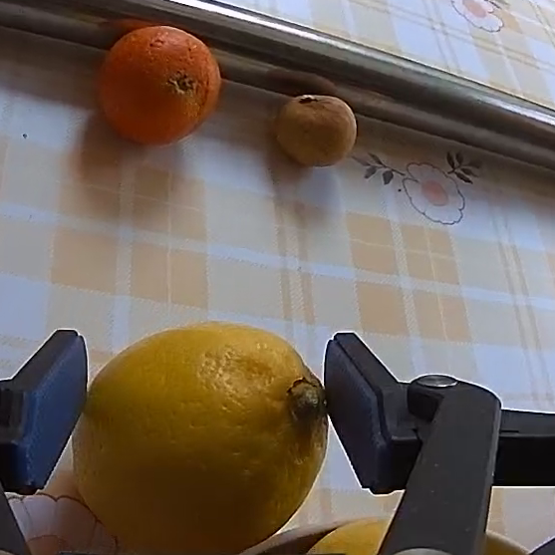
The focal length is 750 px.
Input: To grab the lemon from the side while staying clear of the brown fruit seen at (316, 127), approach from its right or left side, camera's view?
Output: left
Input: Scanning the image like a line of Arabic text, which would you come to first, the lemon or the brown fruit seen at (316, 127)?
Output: the brown fruit
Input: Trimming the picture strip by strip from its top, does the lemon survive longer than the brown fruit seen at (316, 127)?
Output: yes
